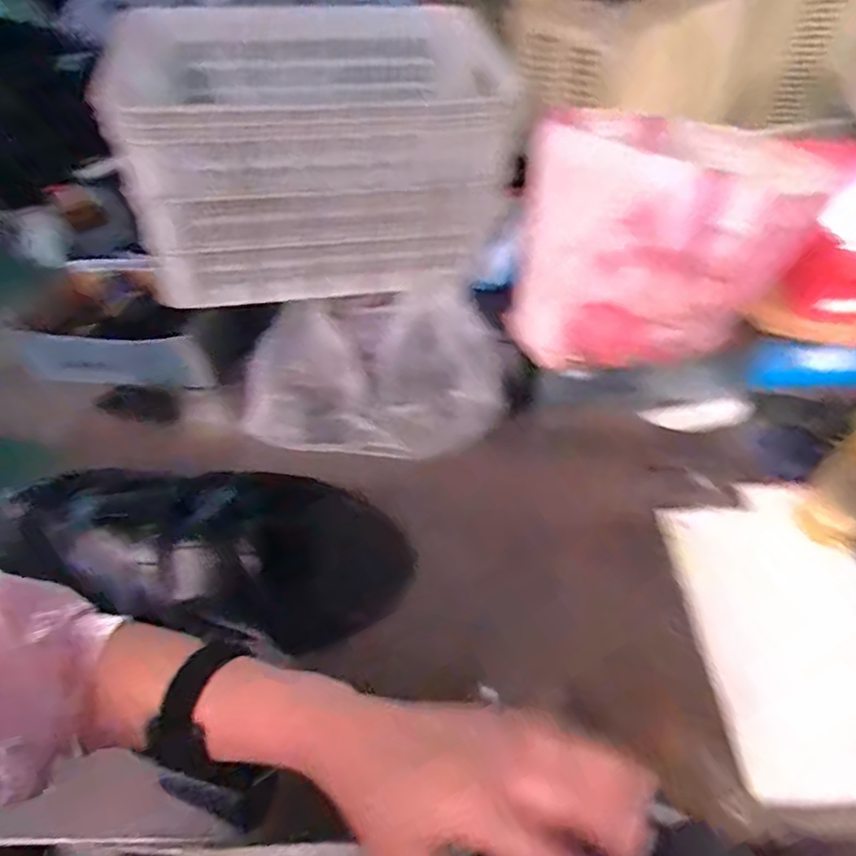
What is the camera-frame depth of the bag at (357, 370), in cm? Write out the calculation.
Opposite edges: (246, 370), (505, 370)
True size across the line of sight ≈ 39.2 cm
Size in the image = 505 − 246 = 259 px
Focal length ≈ 630 px
Depth = focal length × true size ÷ size in the image = 630 × 39.2 ÷ 259 = 95.4 cm
